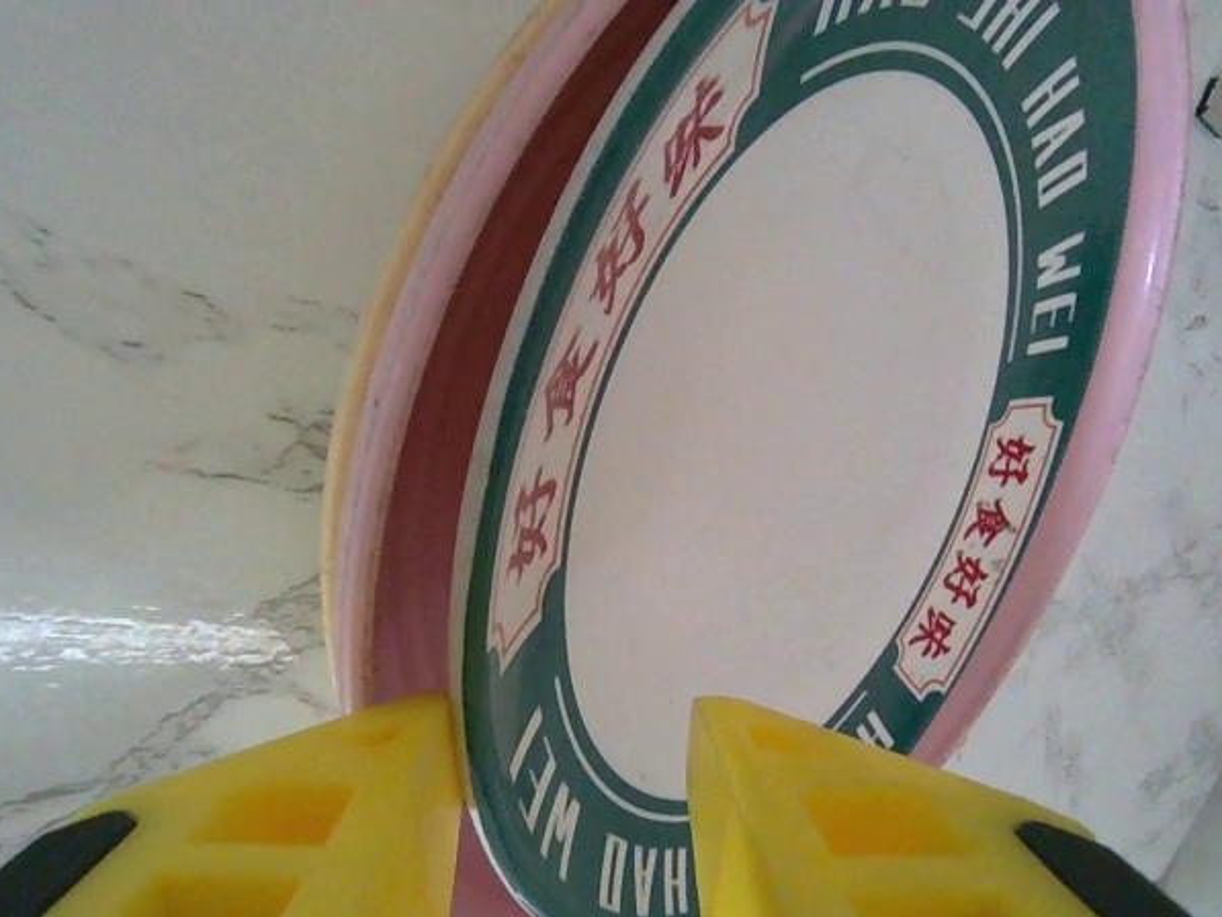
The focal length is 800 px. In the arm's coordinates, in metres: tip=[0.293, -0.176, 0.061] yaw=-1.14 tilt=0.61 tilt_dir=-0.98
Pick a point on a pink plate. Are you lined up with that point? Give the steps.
Pink plate: at (410, 471)
Where the gripper would land if it went straight down: (409, 564)
Error right in the picture ≈ -0.015 m
Error up in the picture ≈ 0.035 m
Picture right, in the arm's axes = (cos(yaw), sin(yaw)) = (cos(-1.14), sin(-1.14)) = (0.418, -0.909)
Picture up, in the arm's axes = (-sin(yaw), cos(yaw)) = (0.909, 0.418)
Move = error right * picture right + error up * picture up = -0.015 * (0.418, -0.909) + 0.035 * (0.909, 0.418) = (0.026, 0.028) m
Target = tip + move = (0.293, -0.176) + (0.026, 0.028) = (0.319, -0.148) m
Distance to move = sqrt(0.026^2 + 0.028^2) = 0.038 m
Lined up (within 0.02 m)? 0.038 >= 0.02, so no
